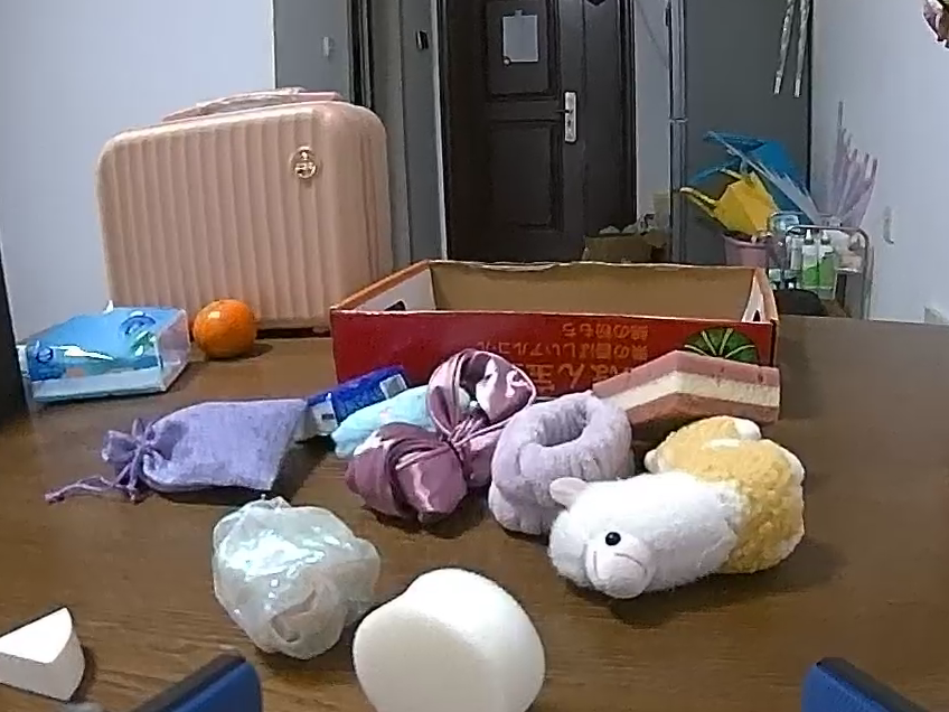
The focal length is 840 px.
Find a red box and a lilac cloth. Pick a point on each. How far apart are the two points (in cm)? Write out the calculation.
Red box: pixel (573, 324), depth ≈ 56.9 cm
Lilac cloth: pixel (206, 445), depth ≈ 47.0 cm
Gap in the image plane ≈ 23.8 cm
Depth gap = 56.9 - 47.0 = 9.9 cm
Total distance = √(gap in the image plane² + depth gap²) = √(23.8² + 9.9²) = 25.8 cm
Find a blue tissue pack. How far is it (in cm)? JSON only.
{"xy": [125, 349], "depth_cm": 65.1}
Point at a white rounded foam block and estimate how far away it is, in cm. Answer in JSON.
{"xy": [449, 663], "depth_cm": 25.8}
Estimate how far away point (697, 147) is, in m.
3.044
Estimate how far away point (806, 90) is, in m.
2.893
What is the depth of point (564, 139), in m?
4.761
